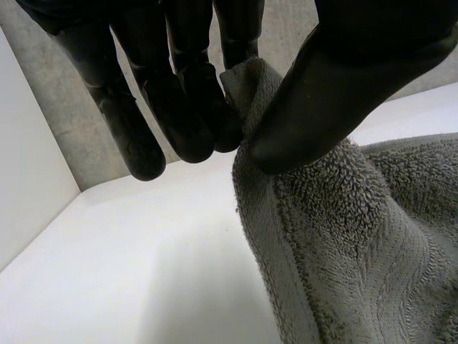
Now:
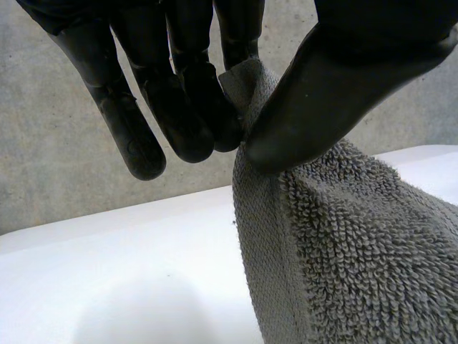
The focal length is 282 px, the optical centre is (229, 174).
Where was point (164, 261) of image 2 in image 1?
[223, 214]
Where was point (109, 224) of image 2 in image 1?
[174, 176]
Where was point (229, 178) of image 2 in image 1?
hidden
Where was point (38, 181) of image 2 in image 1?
[109, 139]
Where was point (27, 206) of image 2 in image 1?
[104, 162]
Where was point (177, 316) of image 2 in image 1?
[235, 270]
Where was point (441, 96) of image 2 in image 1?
out of view
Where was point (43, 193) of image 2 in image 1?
[115, 150]
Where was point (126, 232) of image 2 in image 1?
[188, 184]
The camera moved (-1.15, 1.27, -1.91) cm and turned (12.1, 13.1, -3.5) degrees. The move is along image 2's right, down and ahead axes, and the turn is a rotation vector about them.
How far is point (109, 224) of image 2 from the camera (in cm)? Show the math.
Same point in image 1: (174, 176)
Lens distortion: small
Without the rotation = (174, 176) rotated by (-12.1, -13.1, 3.5) degrees = (98, 233)
Parallax in x = 98 - 109 = -11 px
Pixels from centre = 98 - 229 = -131 px
Depth = (focal length × move right - pixels from centre × move ahead) / parallax = (282 × (-1.15) - (-131) × (-1.91)) / (-11) = (-324.3 - 250.21) / (-11) = -574.51 / (-11) = 52.2 cm
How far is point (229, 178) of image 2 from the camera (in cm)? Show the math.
Same point in image 1: hidden, so can't triangulate
Estimated depth ≈ 72.3 cm
